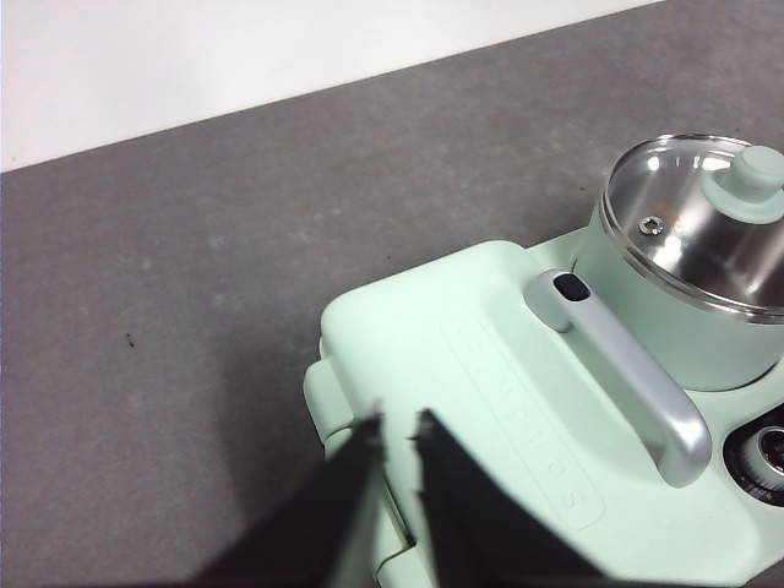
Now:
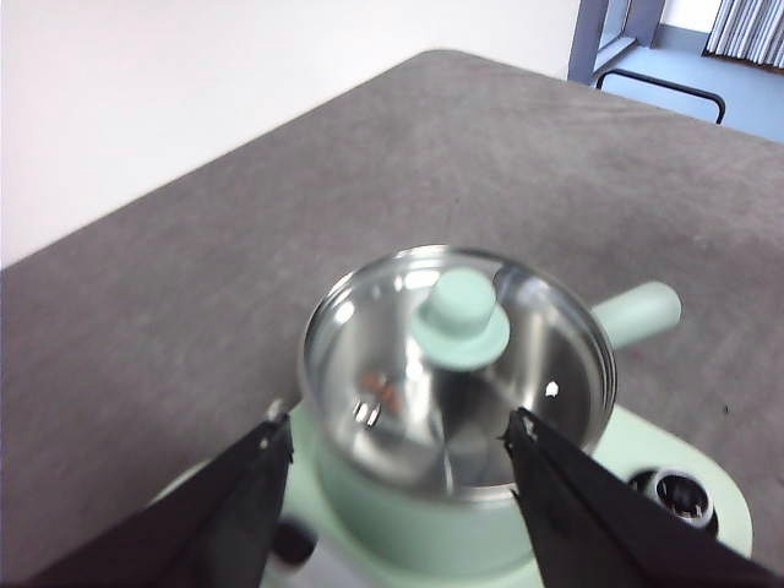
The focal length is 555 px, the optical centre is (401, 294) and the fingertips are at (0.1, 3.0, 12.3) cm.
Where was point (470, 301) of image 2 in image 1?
[768, 171]
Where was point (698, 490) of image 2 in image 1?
out of view
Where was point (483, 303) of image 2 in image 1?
[779, 175]
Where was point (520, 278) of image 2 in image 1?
out of view
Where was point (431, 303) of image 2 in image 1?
[732, 166]
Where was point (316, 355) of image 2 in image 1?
[620, 180]
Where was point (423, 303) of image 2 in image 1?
[718, 170]
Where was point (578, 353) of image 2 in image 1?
out of view
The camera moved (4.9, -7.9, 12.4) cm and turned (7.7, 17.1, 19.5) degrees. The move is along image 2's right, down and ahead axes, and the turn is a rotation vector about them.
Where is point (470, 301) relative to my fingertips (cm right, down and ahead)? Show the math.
Same point in image 1: (768, 171)
Lens distortion: small
Without the rotation = (768, 171) rotated by (-7.7, -17.1, -19.5) degrees = (521, 184)
Shift in y = 184 − 301 = -117 px
Pixels from centre = 184 − 294 = -110 px
Depth = (focal length × move down − pixels from centre × move ahead) / shift = (555 × (-7.9) − (-110) × 12.4) / (-117) = (-4384.5 − (-1364)) / (-117) = -3020.5 / (-117) = 25.8 cm
Right of the camera = (x − centre x) × depth / focal length = (470 − 401) × 25.8 / 555 = 3.2 cm
Down from the camera = (y − centre y) × depth / focal length = (301 − 294) × 25.8 / 555 = 0.3 cm
Offset = (right, down, depth) − fingertips = (3.2, 0.3, 25.8) − (0.1, 3.0, 12.3) = (3.1, -2.7, 13.5) cm
Between the fingers? no
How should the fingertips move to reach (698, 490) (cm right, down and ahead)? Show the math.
Same point in image 1: out of view, so can't triangulate
Depth by eye ≈ 31.2 cm
Right of the camera ≈ 16.6 cm
Down from the camera ≈ 10.9 cm
Offset = (right, down, depth) − fingertips = (16.6, 10.9, 31.2) − (0.1, 3.0, 12.3) = (16.5, 7.9, 18.9) cm
Between the fingers? no
